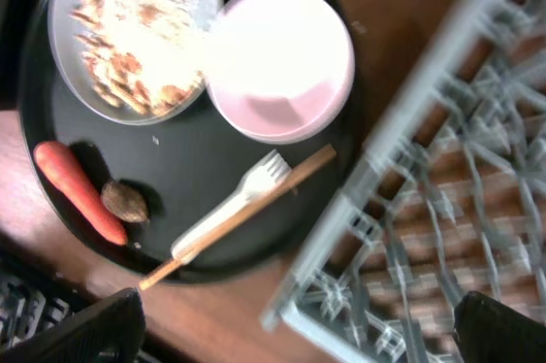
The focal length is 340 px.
**Question:** Which side of centre, left or right, is the only one the carrot is present in?
**Answer:** Left.

**Question:** Which half of the photo could be discarded by mistake without losing the carrot, right or left?
**Answer:** Right.

